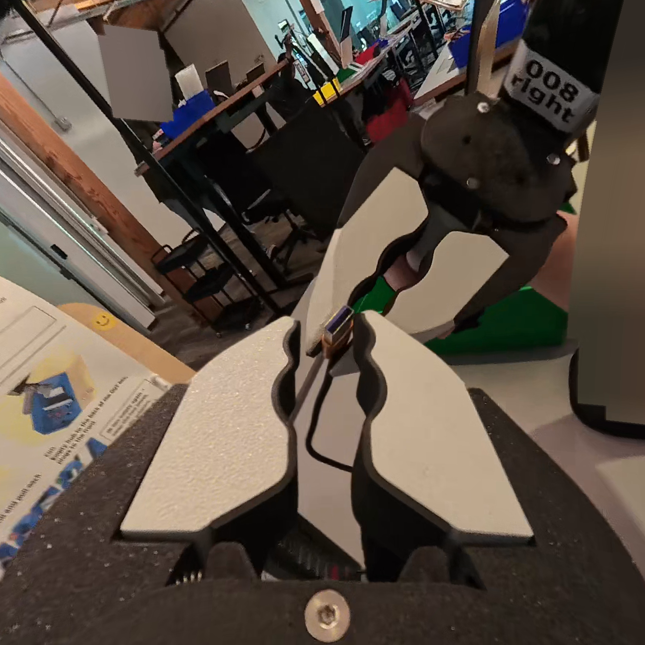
### Work out how far pixel (x=197, y=163) is from the camera's viewpoint. In centimetres, please. Round it.
256 centimetres.

### Camera-to-pixel (x=443, y=164) range in centimetres? Round it.
18 centimetres.

### Find the distance between pixel (x=502, y=344) and the camera. In centimetres, please. Round it.
48 centimetres.

### Under 400 centimetres from the camera, pixel (x=232, y=187)? Write 1 for yes and 0 for no.
1

### Quick one: depth of pixel (x=264, y=414) in centimetres? Round it.
9 centimetres.

### Out of pixel (x=437, y=180) and pixel (x=151, y=142), which one is the farther away?
Pixel (x=151, y=142).

